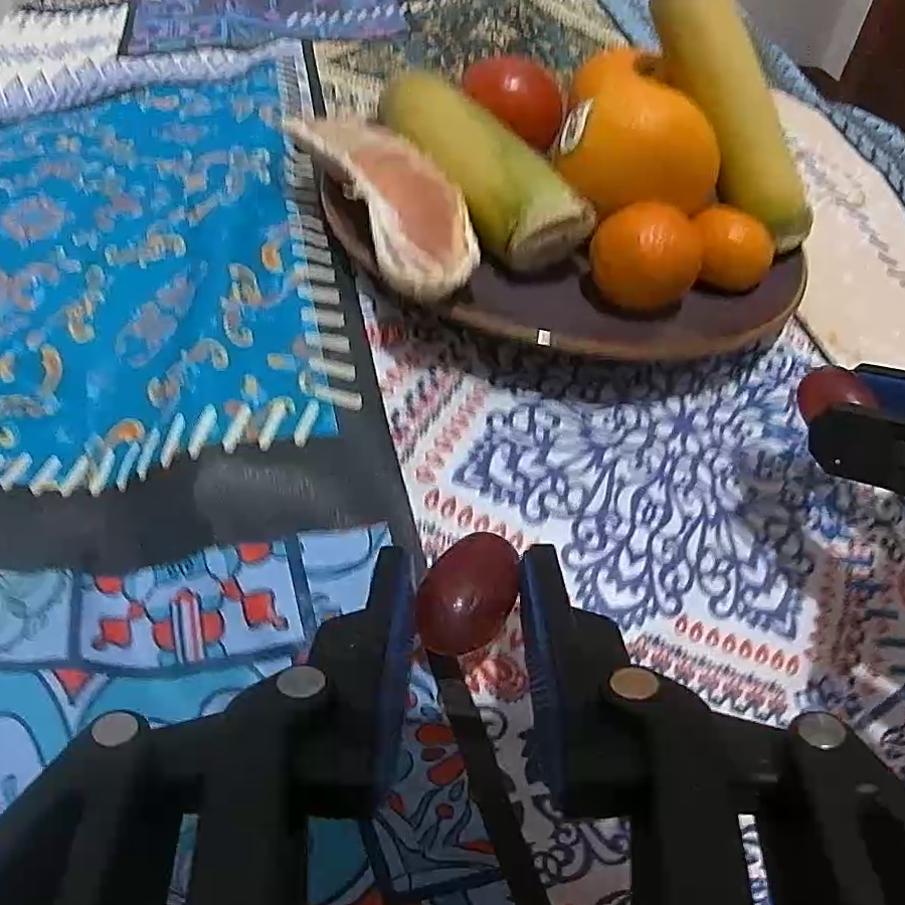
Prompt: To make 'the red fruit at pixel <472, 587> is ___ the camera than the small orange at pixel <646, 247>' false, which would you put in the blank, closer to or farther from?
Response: Farther from.

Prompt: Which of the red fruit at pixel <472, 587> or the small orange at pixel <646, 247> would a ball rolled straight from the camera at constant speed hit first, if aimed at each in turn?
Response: The red fruit.

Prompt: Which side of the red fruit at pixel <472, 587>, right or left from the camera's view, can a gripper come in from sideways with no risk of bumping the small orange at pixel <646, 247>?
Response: Left.

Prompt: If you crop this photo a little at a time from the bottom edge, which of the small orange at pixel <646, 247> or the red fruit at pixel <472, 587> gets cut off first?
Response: The red fruit.

